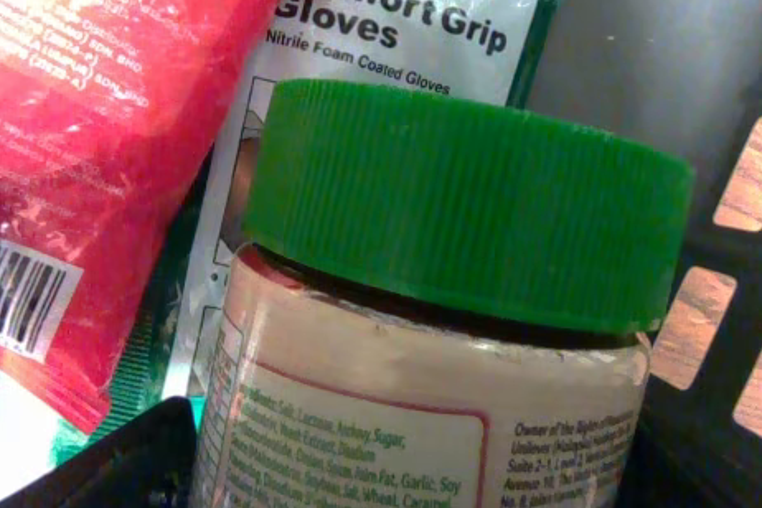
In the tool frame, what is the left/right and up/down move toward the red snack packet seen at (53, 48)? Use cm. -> left by 5.0 cm, up by 6.3 cm
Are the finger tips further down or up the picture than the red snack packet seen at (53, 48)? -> down
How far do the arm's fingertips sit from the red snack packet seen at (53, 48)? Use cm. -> 8.1 cm
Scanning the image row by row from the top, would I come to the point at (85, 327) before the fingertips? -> yes
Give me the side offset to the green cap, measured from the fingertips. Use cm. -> right by 1.1 cm
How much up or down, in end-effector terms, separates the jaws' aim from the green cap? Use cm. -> up by 5.0 cm
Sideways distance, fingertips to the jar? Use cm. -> right by 0.7 cm
